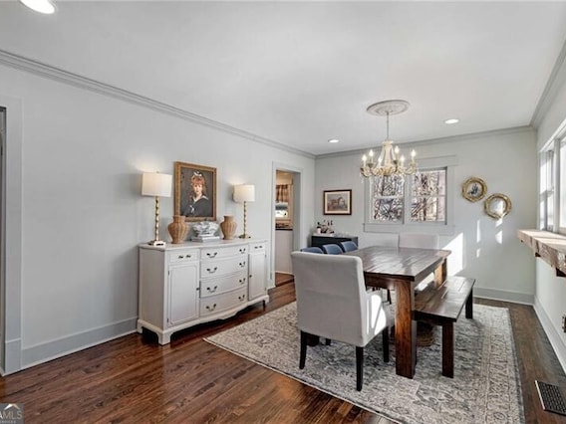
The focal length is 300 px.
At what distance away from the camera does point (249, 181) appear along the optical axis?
458 cm

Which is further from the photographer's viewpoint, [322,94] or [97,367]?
[322,94]

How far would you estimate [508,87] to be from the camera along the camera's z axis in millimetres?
2854

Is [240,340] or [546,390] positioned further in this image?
[240,340]

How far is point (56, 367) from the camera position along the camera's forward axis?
2380 millimetres

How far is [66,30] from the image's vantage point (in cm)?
199

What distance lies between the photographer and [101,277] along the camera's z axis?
2887 mm

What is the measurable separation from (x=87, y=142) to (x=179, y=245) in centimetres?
130

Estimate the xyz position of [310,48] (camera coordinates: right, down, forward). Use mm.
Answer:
(199, -1193, 2158)

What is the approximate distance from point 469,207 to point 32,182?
17.6 ft

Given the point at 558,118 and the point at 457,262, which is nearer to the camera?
the point at 558,118

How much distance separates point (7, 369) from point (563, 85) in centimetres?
511

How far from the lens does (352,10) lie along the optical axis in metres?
1.76

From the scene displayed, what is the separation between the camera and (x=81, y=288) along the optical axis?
2737mm

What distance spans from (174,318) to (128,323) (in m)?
0.56

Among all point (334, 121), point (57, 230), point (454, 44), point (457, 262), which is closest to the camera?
point (454, 44)

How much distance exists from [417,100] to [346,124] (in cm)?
105

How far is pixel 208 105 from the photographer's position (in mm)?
3337

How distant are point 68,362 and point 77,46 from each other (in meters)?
2.52

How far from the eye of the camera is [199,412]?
1873mm

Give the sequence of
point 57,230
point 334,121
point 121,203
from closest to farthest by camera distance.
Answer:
point 57,230
point 121,203
point 334,121

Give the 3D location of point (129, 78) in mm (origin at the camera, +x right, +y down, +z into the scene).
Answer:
(-1402, -1221, 2685)

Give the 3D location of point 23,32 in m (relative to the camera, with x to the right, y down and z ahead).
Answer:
(-1.78, -1.24, 2.02)
